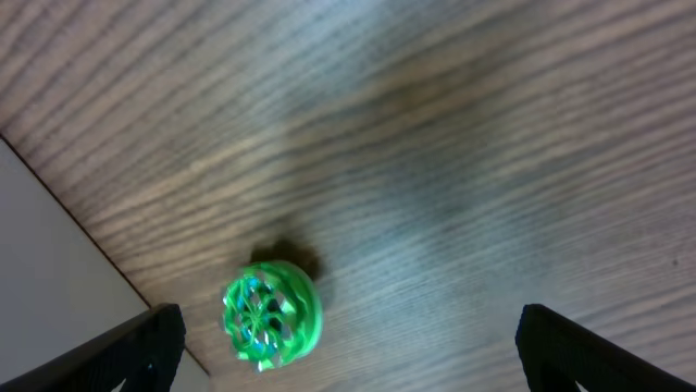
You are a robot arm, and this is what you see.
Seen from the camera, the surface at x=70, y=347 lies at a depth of 0.17m.
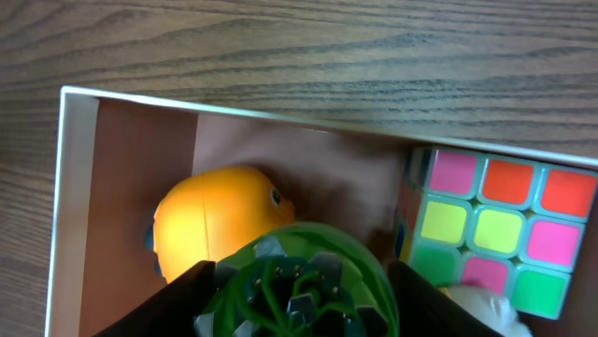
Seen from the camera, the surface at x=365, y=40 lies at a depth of 0.17m.
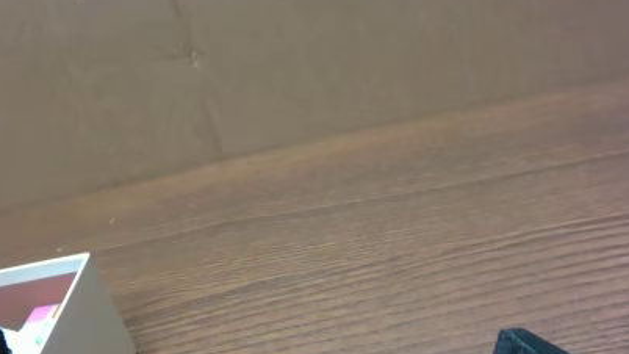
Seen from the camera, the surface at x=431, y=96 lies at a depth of 0.62m.
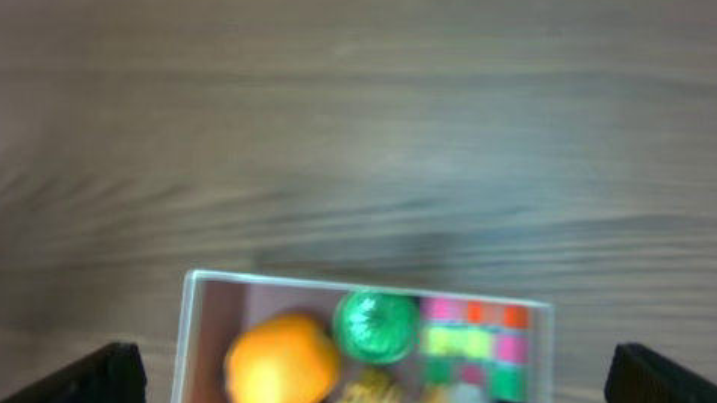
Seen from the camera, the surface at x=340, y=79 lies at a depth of 0.37m.
